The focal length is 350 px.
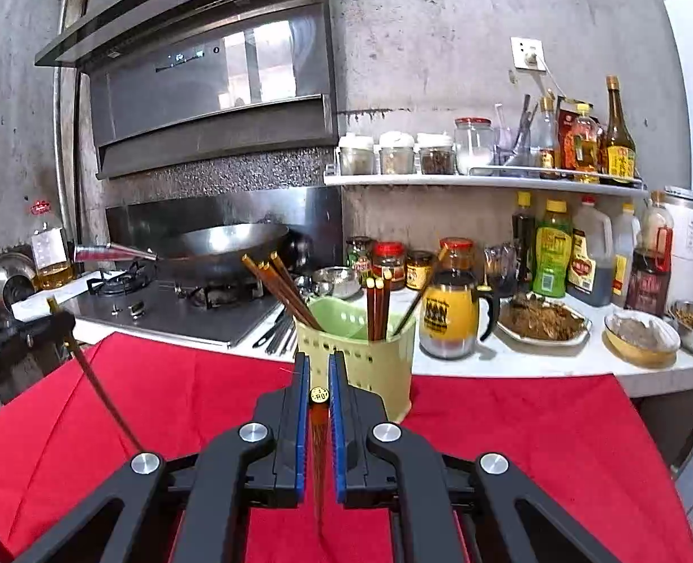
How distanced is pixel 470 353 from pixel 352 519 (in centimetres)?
37.5

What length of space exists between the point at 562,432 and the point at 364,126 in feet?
2.574

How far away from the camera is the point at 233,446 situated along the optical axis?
0.230 ft

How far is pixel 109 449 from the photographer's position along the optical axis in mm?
338

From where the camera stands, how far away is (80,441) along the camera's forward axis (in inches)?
13.29

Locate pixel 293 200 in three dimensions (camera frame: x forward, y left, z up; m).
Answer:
(0.925, 0.141, 0.221)

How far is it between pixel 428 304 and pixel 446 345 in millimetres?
74

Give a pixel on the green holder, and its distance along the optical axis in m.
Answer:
(358, 343), 0.374 m

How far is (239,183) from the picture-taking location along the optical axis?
94.7cm

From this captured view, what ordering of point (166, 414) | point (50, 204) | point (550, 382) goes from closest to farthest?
1. point (166, 414)
2. point (550, 382)
3. point (50, 204)

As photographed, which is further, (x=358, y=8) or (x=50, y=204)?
(x=50, y=204)

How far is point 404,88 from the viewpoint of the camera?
2.519 feet

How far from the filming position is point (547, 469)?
0.306 m

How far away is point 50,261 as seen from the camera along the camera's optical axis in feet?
3.331

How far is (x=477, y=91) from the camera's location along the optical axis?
72.7cm

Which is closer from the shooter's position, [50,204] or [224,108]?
[224,108]

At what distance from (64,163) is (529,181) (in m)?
1.640

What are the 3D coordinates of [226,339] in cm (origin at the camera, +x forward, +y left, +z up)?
(63.0, 22.7, -11.1)
